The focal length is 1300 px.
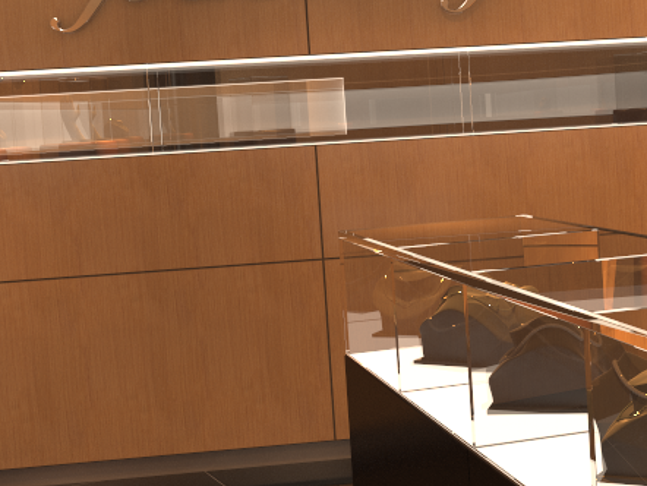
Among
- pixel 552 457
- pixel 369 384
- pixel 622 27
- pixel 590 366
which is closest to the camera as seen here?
pixel 590 366

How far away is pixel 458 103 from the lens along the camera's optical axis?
5848 millimetres

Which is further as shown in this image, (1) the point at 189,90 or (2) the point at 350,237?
(1) the point at 189,90

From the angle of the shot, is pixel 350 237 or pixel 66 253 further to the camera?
pixel 66 253

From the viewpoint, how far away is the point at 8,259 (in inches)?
232

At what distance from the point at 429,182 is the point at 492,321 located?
3.39 metres

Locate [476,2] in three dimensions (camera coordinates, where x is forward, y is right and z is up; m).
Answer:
(5.80, 0.69, 1.09)

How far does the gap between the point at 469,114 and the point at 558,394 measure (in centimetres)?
376

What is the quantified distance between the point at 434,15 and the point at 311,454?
82.0 inches

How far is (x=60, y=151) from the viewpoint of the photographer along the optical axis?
5.86 metres

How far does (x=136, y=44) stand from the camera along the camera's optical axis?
5.81 metres

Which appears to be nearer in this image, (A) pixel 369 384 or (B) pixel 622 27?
(A) pixel 369 384

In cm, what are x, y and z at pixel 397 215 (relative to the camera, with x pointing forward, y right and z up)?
(589, 34, 12)

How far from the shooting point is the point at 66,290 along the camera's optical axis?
19.4 ft

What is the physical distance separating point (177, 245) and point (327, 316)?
738 millimetres

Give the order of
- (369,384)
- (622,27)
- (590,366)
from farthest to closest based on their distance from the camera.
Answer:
(622,27)
(369,384)
(590,366)

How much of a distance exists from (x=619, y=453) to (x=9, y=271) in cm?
435

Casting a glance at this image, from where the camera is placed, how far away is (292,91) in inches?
230

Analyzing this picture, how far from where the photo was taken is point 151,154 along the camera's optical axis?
586 centimetres

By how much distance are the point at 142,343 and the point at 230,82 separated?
1224mm

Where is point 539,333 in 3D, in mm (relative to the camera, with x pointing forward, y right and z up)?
(2260, 378, -158)

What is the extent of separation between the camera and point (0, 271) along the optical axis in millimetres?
5896

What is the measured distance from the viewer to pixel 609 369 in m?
1.96
